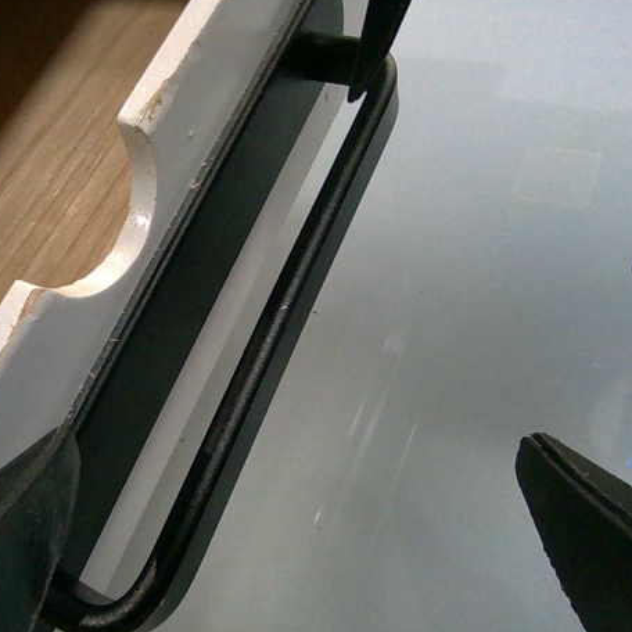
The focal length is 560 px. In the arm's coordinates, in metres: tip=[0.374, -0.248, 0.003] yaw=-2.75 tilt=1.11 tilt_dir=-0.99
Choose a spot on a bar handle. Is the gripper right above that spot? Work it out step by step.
Bar handle: pixel (275, 331)
Where the gripper would land: (398, 580)
Offset right in the picture ≈ -0.005 m
Offset up in the picture ≈ 0.030 m
Picture right, in the arm's axes = (cos(yaw), sin(yaw)) = (cos(-2.75), sin(-2.75)) = (-0.924, -0.382)
Picture up, in the arm's axes = (-sin(yaw), cos(yaw)) = (0.382, -0.924)
Move = offset right * picture right + offset up * picture up = -0.005 * (-0.924, -0.382) + 0.030 * (0.382, -0.924) = (0.016, -0.026) m
Goal = tip + move = (0.374, -0.248) + (0.016, -0.026) = (0.390, -0.274) m
Distance to move = sqrt(0.016^2 + (-0.026)^2) = 0.031 m
Lined up (within 0.02 m)? 0.031 >= 0.02, so no
